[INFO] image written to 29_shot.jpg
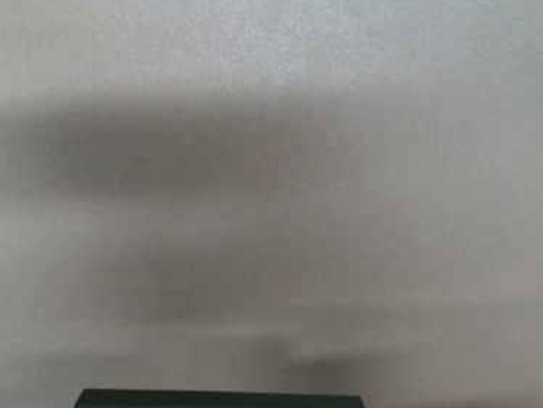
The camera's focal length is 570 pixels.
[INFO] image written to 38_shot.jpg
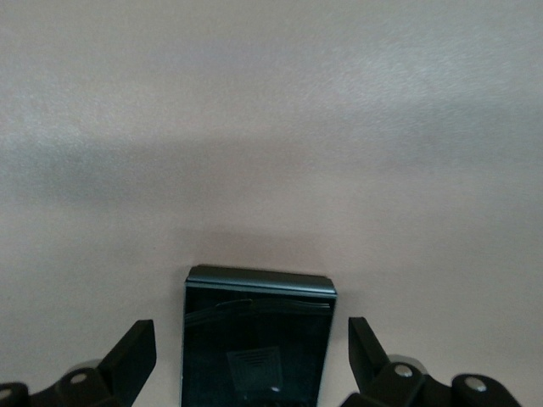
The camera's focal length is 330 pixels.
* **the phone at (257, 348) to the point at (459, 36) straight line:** 17 cm
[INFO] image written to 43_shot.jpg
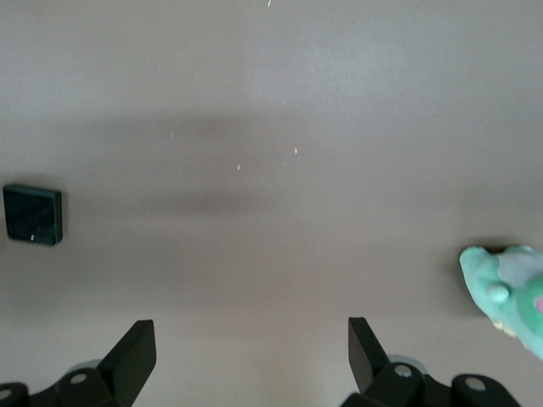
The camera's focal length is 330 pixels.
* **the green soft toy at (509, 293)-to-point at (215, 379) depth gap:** 17 cm
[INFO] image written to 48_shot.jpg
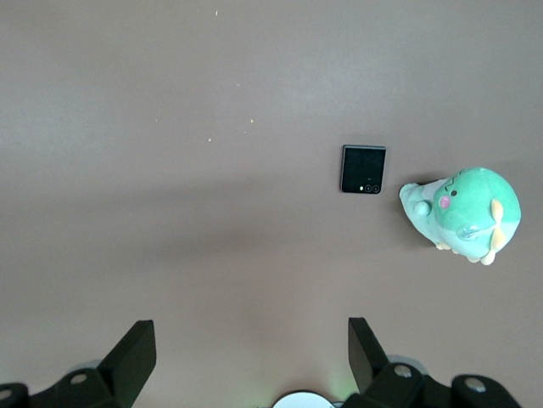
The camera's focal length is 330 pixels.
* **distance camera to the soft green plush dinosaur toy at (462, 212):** 43 cm
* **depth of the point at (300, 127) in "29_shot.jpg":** 18 cm
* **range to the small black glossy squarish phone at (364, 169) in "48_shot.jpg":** 57 cm
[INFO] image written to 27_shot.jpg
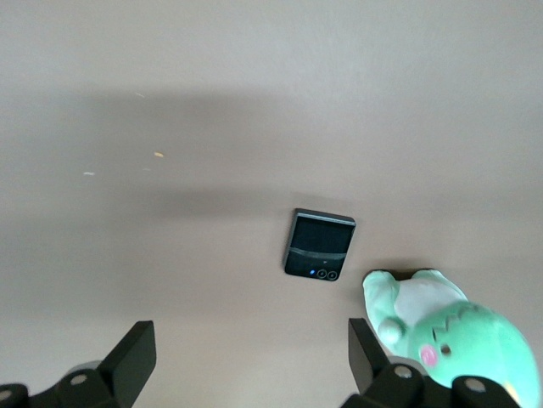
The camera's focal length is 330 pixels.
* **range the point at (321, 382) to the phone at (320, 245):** 23 cm
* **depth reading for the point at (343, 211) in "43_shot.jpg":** 47 cm
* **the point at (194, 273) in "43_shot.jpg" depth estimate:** 50 cm
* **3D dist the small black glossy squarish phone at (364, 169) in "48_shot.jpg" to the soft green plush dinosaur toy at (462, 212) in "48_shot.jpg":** 18 cm
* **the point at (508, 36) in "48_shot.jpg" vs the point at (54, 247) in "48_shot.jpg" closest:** The point at (508, 36) in "48_shot.jpg"
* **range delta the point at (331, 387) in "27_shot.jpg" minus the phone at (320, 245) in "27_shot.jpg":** 9 cm
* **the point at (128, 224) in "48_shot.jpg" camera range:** 62 cm
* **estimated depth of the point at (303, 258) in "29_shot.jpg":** 19 cm
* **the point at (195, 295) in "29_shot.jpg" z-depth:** 19 cm
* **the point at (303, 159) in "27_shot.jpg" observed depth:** 37 cm
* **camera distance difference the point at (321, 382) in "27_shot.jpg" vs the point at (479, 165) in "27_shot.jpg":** 11 cm
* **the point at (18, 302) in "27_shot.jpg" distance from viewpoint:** 41 cm
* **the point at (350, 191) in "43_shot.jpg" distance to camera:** 46 cm
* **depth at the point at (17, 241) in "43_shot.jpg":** 48 cm
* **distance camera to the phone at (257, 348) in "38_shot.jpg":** 16 cm
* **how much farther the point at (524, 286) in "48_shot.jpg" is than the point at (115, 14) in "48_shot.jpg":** 9 cm
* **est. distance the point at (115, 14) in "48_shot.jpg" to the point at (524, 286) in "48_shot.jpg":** 88 cm
